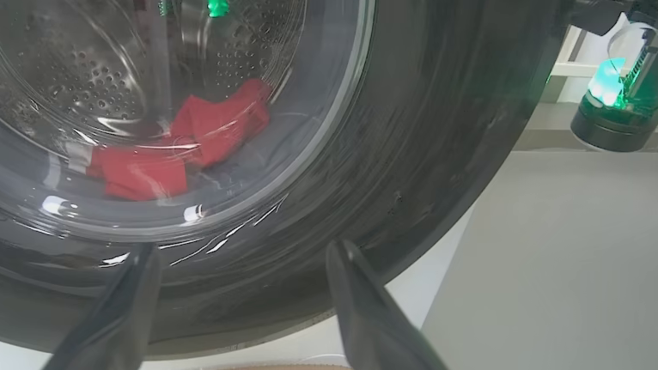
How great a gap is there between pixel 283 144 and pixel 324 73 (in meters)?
0.064

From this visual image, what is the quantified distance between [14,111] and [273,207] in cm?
22.4

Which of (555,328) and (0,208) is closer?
(0,208)

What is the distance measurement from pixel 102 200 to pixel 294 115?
17.3 cm

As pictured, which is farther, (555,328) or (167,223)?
(555,328)

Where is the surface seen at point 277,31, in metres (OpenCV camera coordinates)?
(-0.038, -0.115, 0.315)

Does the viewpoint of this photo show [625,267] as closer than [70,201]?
No

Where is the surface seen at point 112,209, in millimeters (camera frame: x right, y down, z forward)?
(-177, 21, 322)

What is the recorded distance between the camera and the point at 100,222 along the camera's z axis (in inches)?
12.31

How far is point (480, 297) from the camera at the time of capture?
79.2 centimetres

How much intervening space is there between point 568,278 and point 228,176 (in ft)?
2.509

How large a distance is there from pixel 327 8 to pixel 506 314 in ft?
2.134

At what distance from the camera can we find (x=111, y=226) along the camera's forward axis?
315 mm

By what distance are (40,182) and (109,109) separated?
0.083m

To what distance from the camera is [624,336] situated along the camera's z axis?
30.41 inches

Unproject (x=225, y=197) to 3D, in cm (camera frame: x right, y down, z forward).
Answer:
(-8.5, 1.1, 34.4)

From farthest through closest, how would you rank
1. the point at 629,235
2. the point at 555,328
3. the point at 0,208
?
the point at 629,235, the point at 555,328, the point at 0,208

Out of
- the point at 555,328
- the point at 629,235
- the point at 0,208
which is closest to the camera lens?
the point at 0,208

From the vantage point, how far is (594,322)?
79.0 centimetres

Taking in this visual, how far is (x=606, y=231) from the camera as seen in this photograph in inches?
40.76

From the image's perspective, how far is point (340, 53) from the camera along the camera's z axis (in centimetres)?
29.6

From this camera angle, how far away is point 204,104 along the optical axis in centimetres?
34.8

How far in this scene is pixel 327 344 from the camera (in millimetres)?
463
